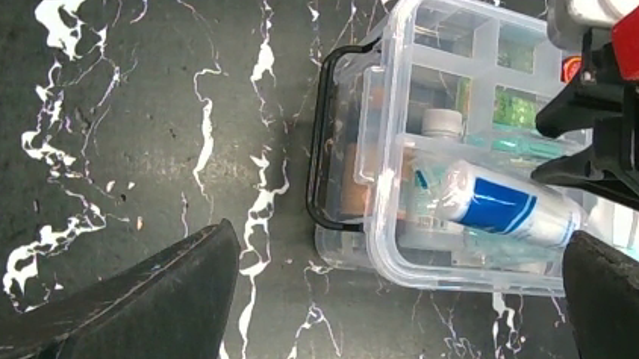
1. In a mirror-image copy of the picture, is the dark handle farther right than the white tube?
yes
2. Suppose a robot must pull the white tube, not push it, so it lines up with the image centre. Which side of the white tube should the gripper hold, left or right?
left
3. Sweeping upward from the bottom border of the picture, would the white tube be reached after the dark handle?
no
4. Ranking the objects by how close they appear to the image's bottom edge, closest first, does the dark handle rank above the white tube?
no
